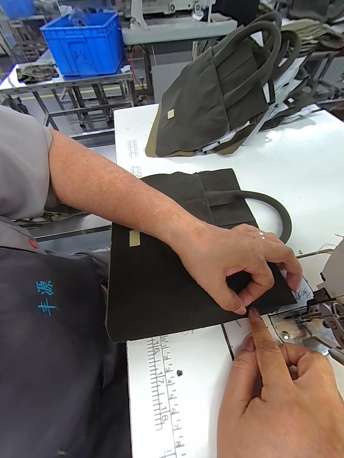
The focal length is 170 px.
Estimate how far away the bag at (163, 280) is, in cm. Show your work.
Edges: (107, 297), (294, 297)
True size ≈ 28.0 cm
Size in pixels = 294 - 107 = 187 px
Distance from the camera = focal length · true size / size in pixels = 170 · 28.0 / 187 = 25.5 cm
